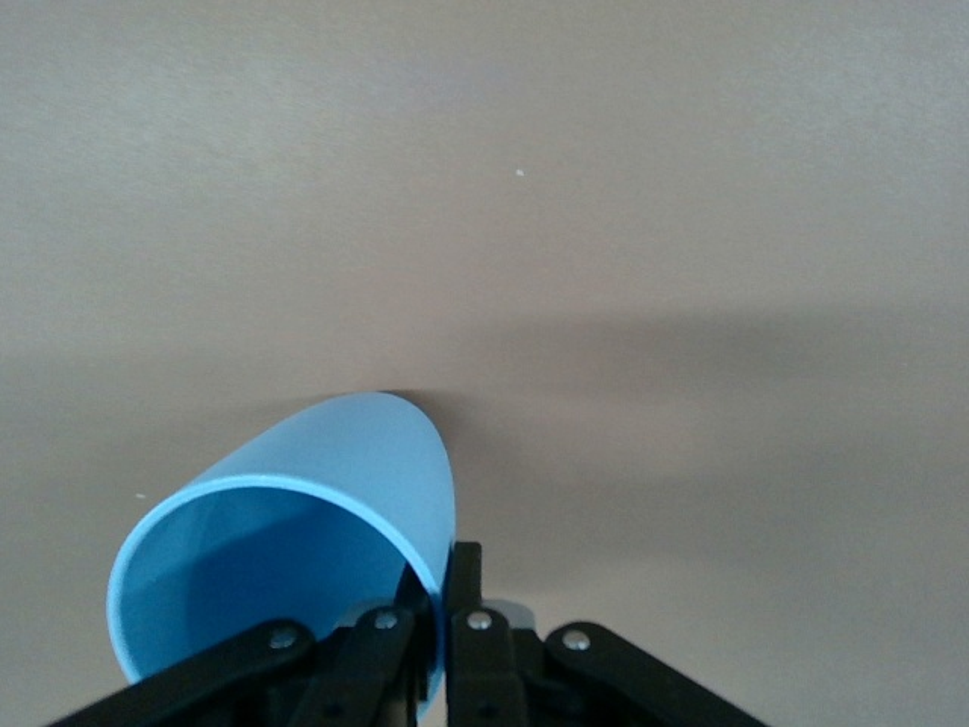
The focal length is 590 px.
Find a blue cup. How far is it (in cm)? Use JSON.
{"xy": [305, 526], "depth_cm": 19.2}
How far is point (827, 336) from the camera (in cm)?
22.5
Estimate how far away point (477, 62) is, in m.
0.203
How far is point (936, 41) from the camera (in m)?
0.201
